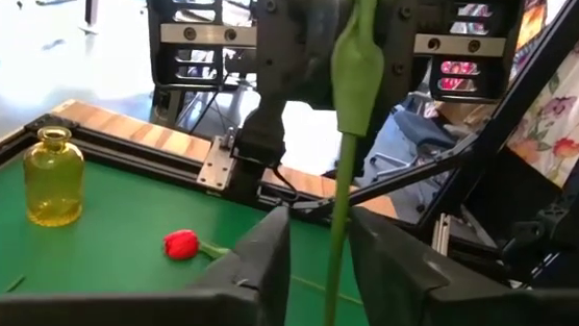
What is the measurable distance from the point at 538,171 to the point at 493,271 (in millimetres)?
1981

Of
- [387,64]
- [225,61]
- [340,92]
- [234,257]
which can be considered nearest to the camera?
[234,257]

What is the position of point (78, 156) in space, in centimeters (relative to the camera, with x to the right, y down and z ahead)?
(-27.2, -0.8, 43.2)

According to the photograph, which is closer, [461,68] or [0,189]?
[461,68]

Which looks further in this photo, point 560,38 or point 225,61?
point 560,38

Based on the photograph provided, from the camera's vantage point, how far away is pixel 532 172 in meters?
2.322

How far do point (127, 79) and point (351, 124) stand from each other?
10.133ft

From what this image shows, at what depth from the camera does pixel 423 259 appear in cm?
6.9

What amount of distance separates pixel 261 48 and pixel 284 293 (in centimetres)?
11.1

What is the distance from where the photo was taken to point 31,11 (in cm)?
325.7

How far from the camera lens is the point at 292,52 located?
15.7 centimetres

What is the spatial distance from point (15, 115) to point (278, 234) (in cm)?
246.4

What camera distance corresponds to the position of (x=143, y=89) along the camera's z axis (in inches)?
107.91

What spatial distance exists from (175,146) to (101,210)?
22.8cm

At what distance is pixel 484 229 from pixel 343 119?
10.017ft

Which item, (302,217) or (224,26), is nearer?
(224,26)

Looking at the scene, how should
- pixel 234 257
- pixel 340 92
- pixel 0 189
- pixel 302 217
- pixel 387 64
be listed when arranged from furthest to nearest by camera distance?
pixel 302 217 > pixel 0 189 > pixel 387 64 > pixel 340 92 > pixel 234 257

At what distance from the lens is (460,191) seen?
601 millimetres

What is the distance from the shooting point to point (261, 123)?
0.548 meters

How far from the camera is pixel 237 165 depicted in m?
0.596

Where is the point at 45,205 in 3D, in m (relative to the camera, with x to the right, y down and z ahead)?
(-0.312, 0.055, 0.426)

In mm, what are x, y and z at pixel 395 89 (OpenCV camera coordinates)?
(49, -34, 157)

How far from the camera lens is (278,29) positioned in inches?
6.09
